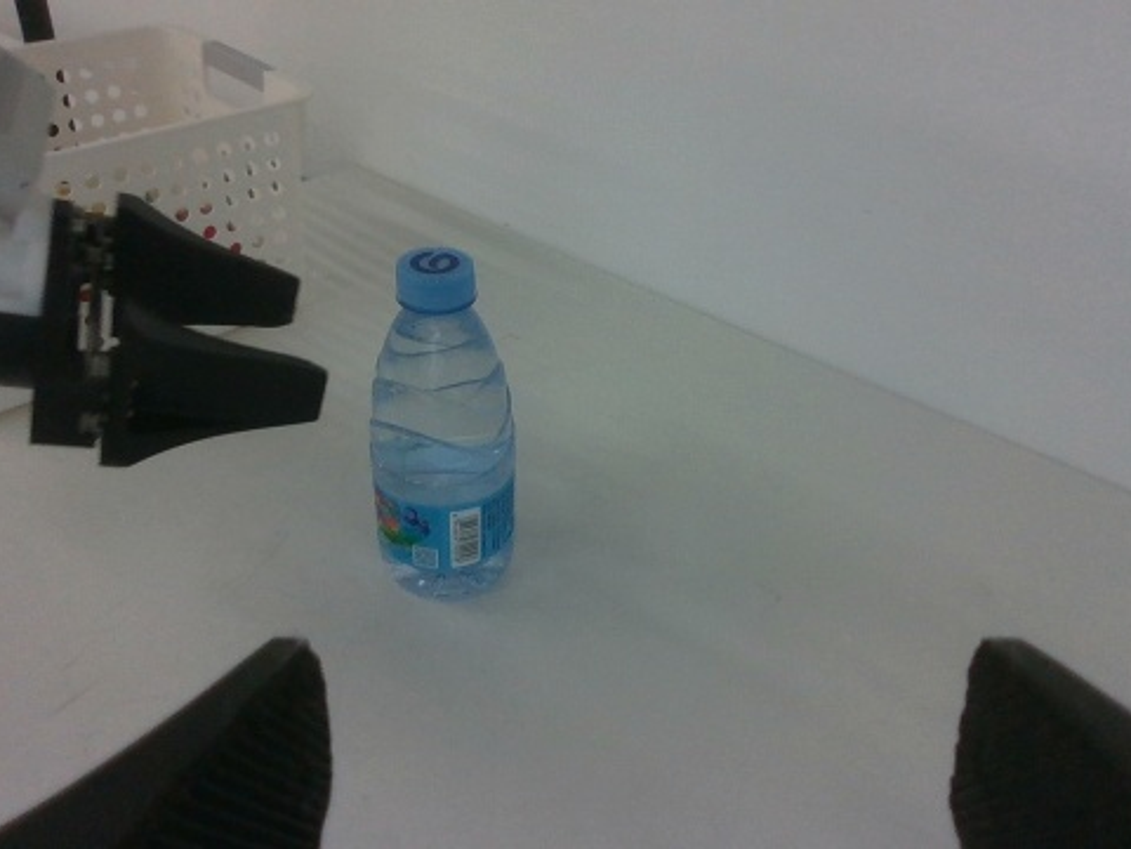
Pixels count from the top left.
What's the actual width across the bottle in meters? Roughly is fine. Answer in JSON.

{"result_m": 0.06}

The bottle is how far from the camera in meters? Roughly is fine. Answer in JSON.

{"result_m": 0.44}

